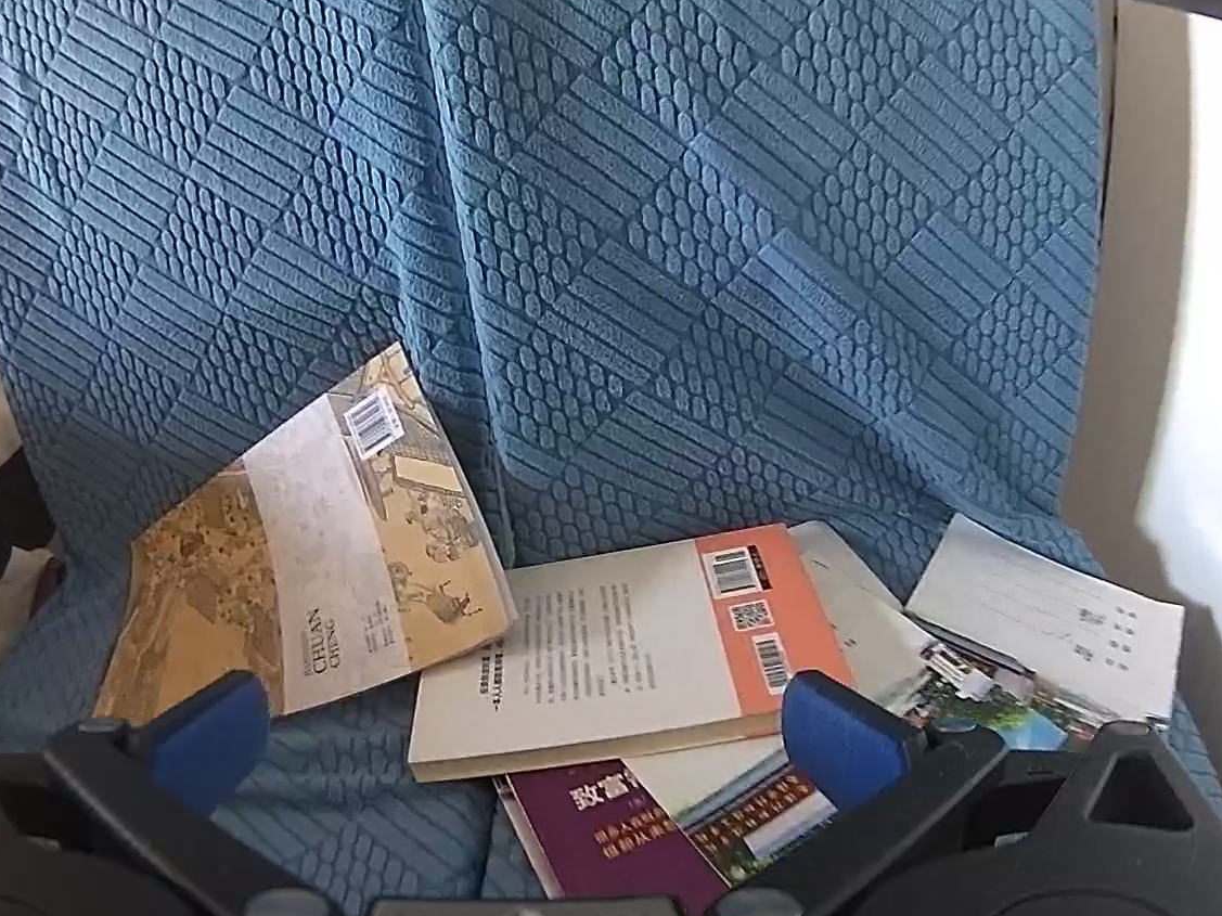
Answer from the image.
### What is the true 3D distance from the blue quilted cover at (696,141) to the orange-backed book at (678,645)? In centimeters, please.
Straight-line distance, the blue quilted cover at (696,141) to the orange-backed book at (678,645): 24 centimeters.

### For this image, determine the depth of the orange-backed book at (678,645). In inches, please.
The camera is separated from the orange-backed book at (678,645) by 15 inches.

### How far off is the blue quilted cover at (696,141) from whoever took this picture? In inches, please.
The distance between the lens and the blue quilted cover at (696,141) is 14 inches.

